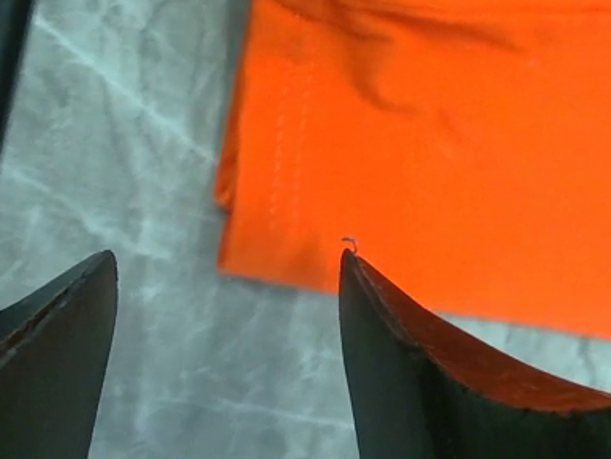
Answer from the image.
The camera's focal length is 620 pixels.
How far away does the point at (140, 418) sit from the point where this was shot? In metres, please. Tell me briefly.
The camera is separated from the point at (140, 418) by 0.193 m.

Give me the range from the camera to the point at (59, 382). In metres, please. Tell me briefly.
Measured from the camera, the point at (59, 382) is 0.103 m away.

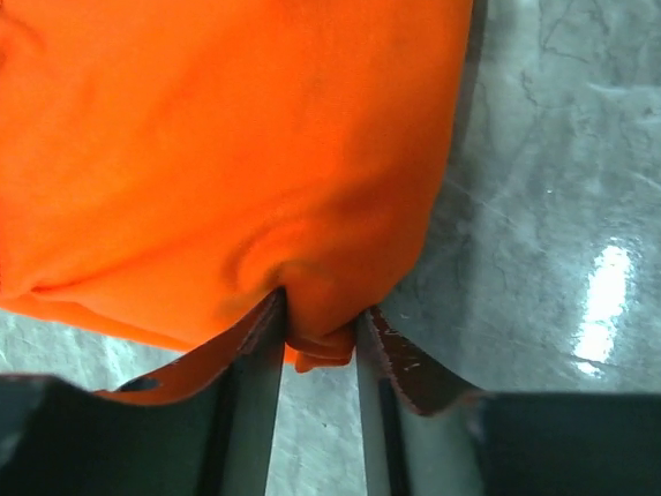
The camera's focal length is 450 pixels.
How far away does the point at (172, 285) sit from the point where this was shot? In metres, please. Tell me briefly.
The camera is separated from the point at (172, 285) by 0.164 m.

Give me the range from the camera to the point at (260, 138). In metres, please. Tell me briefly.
Measured from the camera, the point at (260, 138) is 0.144 m away.

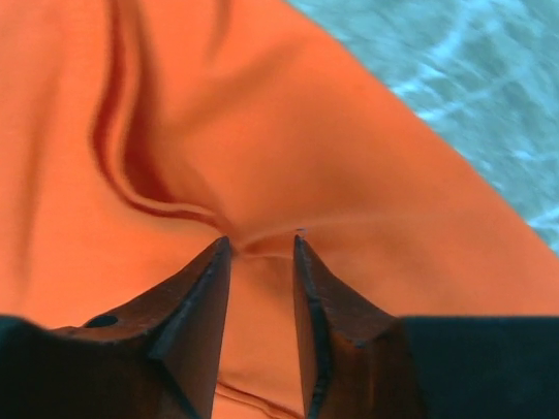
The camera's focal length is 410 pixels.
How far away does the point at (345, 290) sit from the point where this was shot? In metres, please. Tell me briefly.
The camera is separated from the point at (345, 290) by 0.097 m.

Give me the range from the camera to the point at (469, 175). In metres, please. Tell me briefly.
Measured from the camera, the point at (469, 175) is 0.182 m away.

